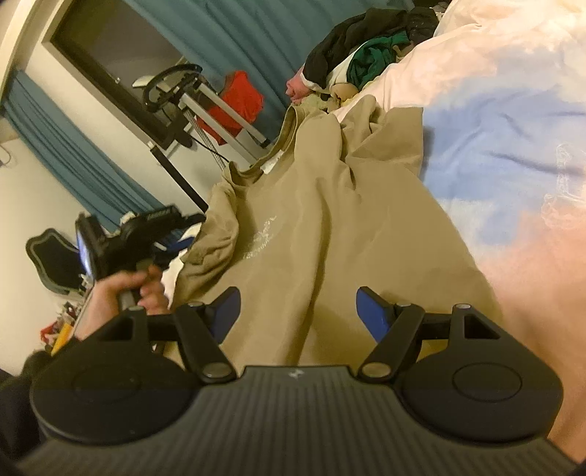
Along the viewing direction, how far away is the point at (427, 208)? Answer in mm. Number only.
185
Need the farther of the point at (481, 212) and the point at (73, 168) from the camera.
point at (73, 168)
does the point at (139, 55) exceed 590 mm in distance from the camera
yes
